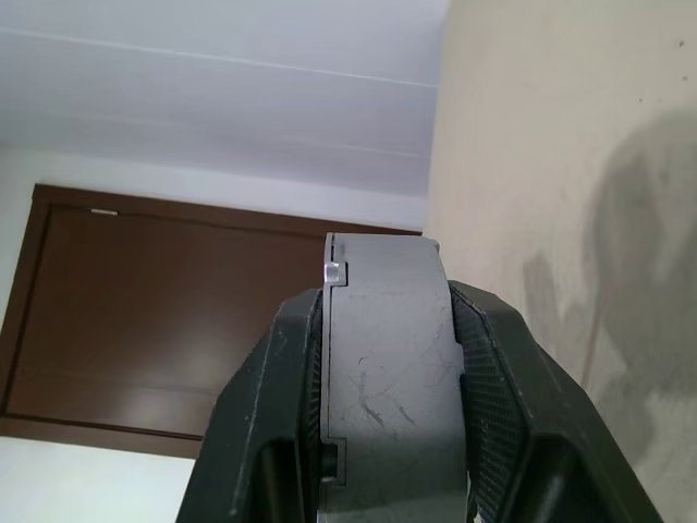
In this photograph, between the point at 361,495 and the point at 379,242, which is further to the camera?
the point at 379,242

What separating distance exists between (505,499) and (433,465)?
1.3 centimetres

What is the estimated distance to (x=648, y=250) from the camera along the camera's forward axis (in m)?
0.15

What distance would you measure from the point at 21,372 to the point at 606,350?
144.4 centimetres

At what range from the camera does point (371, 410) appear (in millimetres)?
74

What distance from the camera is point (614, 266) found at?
16.7 centimetres

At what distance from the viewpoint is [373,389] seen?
7.5cm

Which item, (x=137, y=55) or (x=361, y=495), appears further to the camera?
(x=137, y=55)

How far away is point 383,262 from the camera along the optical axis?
97mm

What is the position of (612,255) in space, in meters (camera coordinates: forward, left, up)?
(0.170, -0.108, 0.002)

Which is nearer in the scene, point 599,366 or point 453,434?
point 453,434

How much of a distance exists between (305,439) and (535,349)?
38 mm

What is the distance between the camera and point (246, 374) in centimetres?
6.8

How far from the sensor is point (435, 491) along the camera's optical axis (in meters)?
0.07

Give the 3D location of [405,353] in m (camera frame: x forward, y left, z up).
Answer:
(0.079, -0.012, -0.017)

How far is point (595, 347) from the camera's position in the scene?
17.2cm

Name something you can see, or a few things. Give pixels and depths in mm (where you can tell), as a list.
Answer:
- brown door (163,327)
- motor housing (387,361): 78 mm
